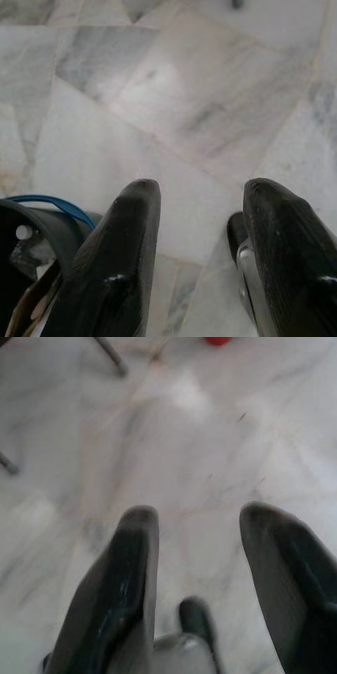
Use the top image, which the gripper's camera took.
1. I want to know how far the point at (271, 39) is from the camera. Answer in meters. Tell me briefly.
Its depth is about 0.641 meters.
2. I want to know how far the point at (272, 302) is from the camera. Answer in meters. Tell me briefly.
Its depth is about 0.072 meters.
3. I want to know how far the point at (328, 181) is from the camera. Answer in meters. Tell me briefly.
Its depth is about 0.582 meters.
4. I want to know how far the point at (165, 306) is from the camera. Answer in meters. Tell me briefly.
Its depth is about 0.646 meters.
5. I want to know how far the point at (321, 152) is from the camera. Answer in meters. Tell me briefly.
Its depth is about 0.591 meters.
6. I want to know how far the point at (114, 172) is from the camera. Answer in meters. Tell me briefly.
Its depth is about 0.699 meters.
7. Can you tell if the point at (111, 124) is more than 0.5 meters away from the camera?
yes
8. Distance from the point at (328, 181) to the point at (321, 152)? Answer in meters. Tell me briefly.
Close to 0.063 meters.
